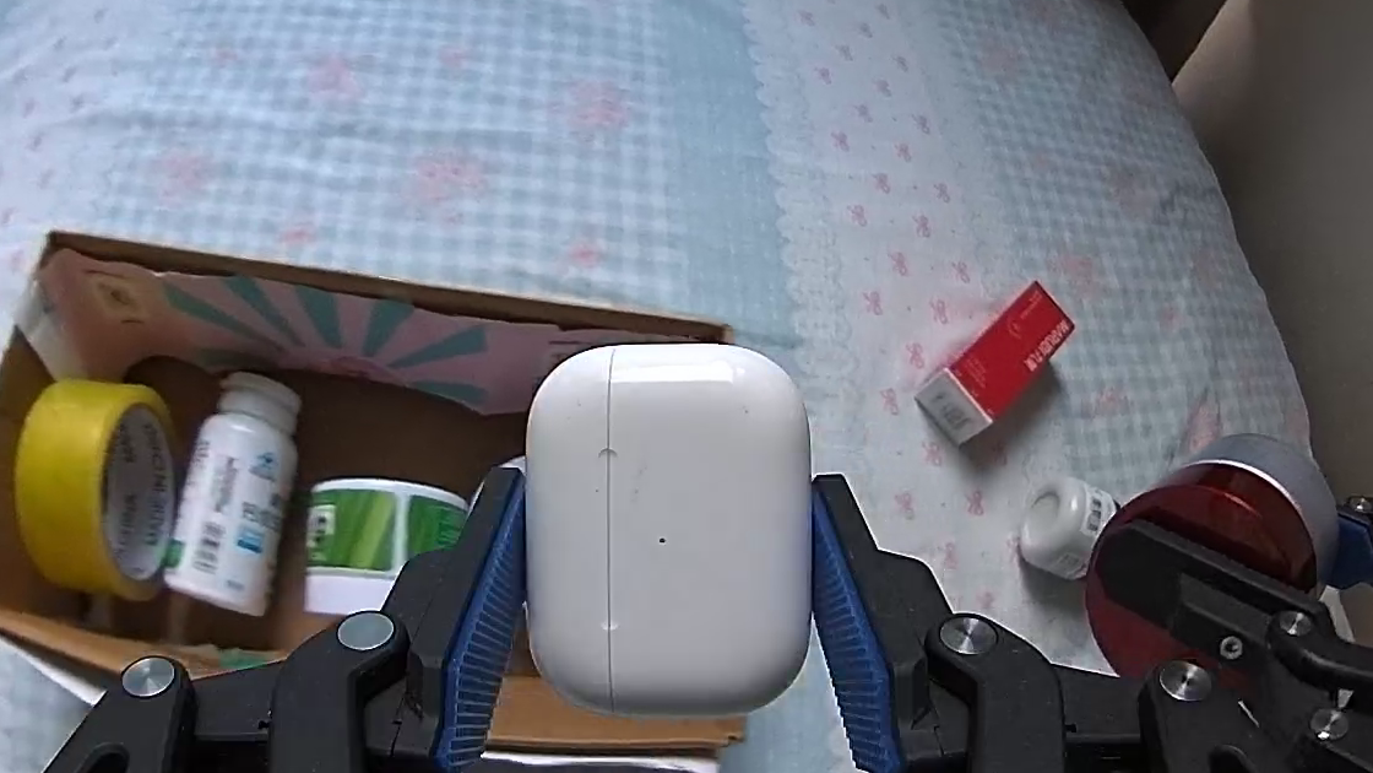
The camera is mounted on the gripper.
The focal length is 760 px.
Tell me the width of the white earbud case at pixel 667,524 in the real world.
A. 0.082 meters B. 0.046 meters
B. 0.046 meters

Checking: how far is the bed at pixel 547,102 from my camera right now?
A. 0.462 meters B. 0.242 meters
A. 0.462 meters

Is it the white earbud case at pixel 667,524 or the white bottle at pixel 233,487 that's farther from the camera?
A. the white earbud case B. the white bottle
B. the white bottle

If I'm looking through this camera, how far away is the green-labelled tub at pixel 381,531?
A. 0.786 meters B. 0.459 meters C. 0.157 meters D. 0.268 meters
D. 0.268 meters

